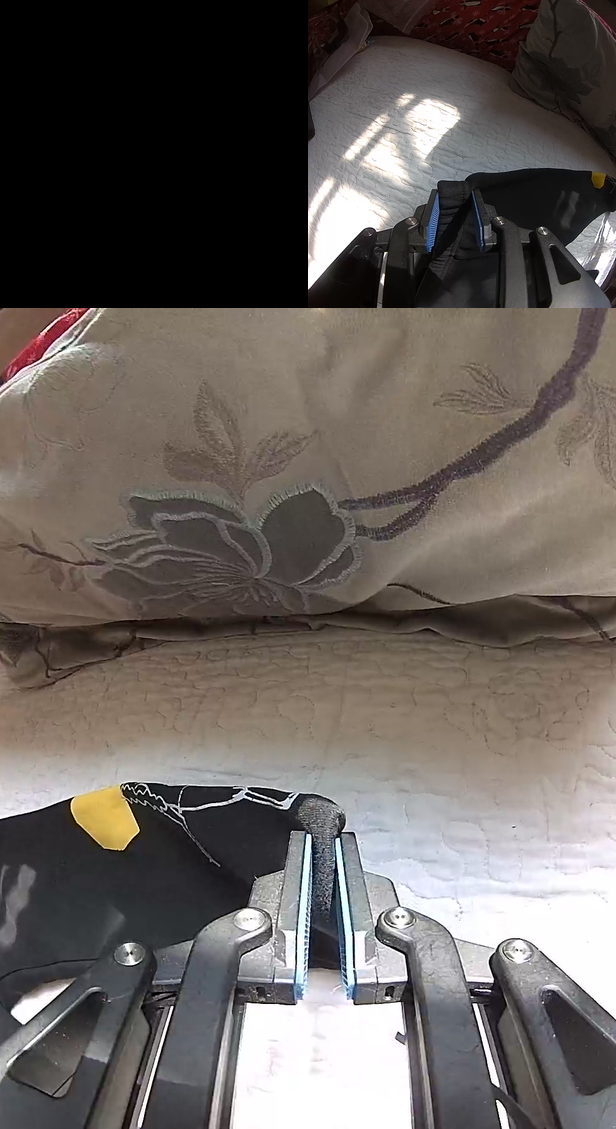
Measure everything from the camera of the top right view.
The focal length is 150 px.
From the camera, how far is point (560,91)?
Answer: 25.0 cm
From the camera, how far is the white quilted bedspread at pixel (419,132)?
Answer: 21.3 cm
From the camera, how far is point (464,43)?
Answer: 30.7 cm
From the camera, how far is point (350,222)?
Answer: 14.8 cm
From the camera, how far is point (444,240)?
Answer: 13.1 cm
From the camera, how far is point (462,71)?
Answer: 27.7 cm
